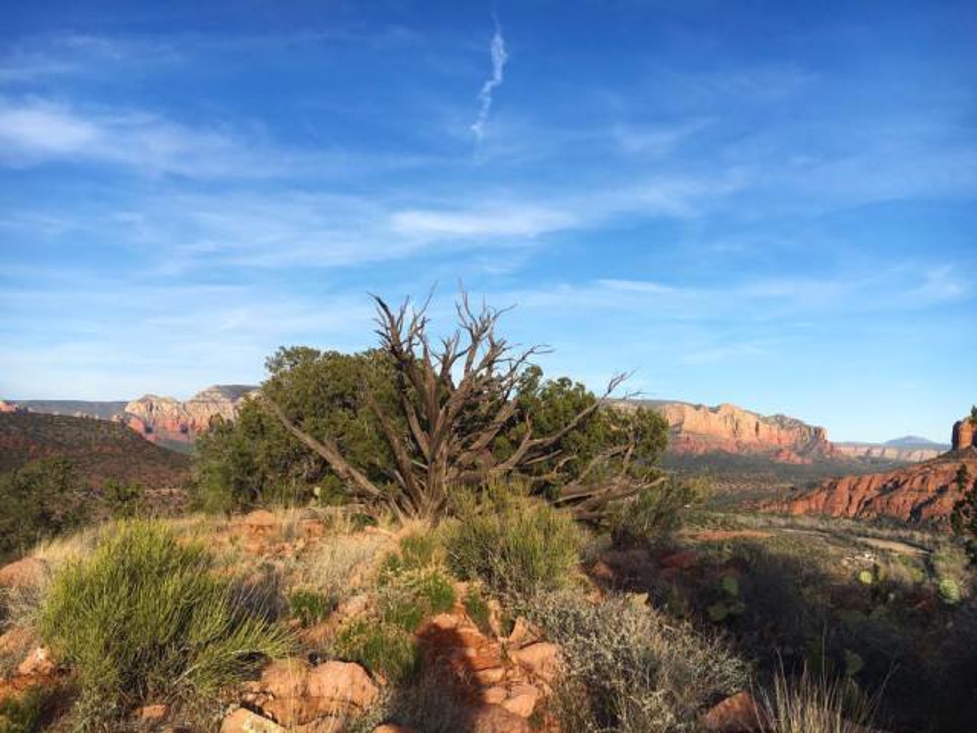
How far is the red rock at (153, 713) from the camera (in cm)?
436.7
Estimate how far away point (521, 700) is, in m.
5.098
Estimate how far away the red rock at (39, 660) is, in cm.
481.2
